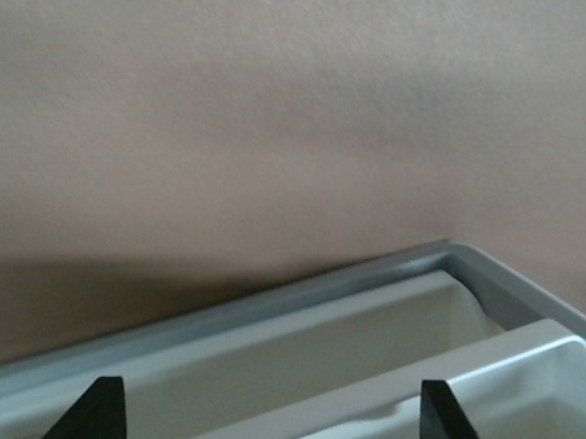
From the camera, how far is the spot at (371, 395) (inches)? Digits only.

6.0

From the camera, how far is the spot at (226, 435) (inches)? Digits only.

5.7

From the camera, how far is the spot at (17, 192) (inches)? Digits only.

7.2

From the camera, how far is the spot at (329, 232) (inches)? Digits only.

8.8

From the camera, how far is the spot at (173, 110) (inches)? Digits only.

7.4

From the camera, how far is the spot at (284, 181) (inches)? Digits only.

8.2

